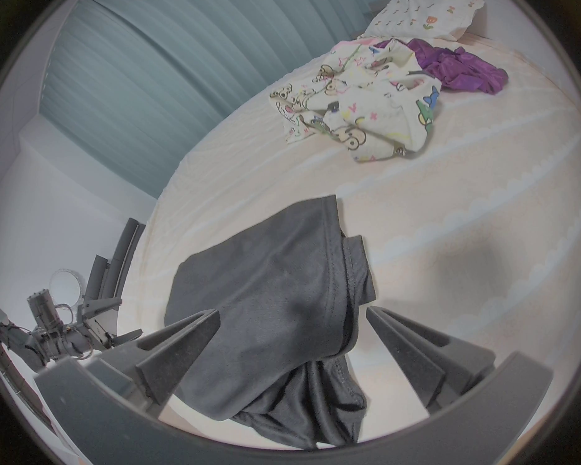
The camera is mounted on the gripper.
The estimated depth of the spot at <297, 107> from the camera is twenty-two centimetres.
The depth of the spot at <338, 319> is eleven centimetres.
Between the spot at <202, 134> and the spot at <406, 106>, the object deeper in the scene is the spot at <202, 134>.
